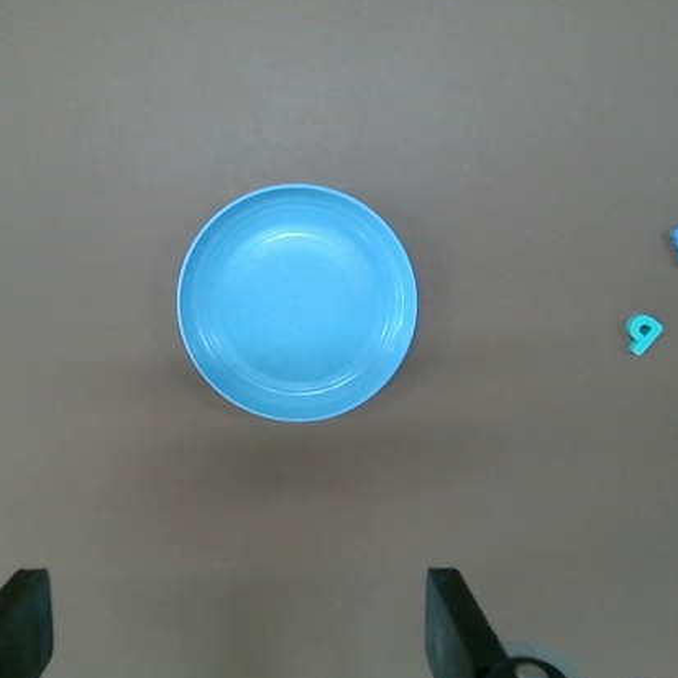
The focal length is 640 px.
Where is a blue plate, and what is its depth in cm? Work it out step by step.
Location: (299, 302)
Endpoints: (176, 303), (417, 303)
Size in the image = 417 − 176 = 241 px
Physical size ≈ 19.7 cm
Depth = focal length × physical size / size in the image = 640 × 19.7 / 241 = 52.3 cm
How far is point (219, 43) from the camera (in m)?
0.507
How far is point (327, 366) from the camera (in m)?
0.548
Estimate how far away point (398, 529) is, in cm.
58.3
